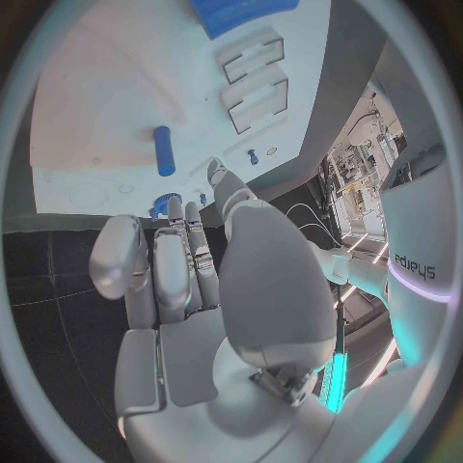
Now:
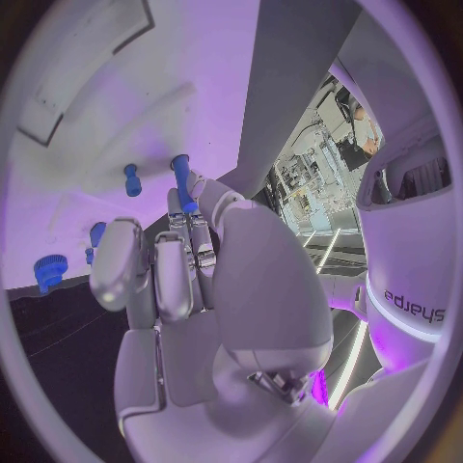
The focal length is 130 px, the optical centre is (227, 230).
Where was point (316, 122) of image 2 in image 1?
[373, 112]
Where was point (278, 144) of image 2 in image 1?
[329, 141]
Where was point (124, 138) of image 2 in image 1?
[255, 137]
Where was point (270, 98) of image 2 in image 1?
[322, 117]
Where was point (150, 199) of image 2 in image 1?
[249, 169]
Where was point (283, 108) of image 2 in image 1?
[330, 120]
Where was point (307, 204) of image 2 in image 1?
[361, 202]
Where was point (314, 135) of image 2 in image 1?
[371, 126]
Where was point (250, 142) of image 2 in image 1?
[309, 140]
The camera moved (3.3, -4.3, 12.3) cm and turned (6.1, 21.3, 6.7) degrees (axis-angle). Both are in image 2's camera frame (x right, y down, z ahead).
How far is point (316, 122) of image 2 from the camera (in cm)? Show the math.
In image 1: (373, 112)
Lens distortion: too large to triangulate
Estimated depth ≈ 171.5 cm
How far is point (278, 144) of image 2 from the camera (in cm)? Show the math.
In image 1: (329, 141)
Lens distortion: too large to triangulate
Estimated depth ≈ 24.2 cm
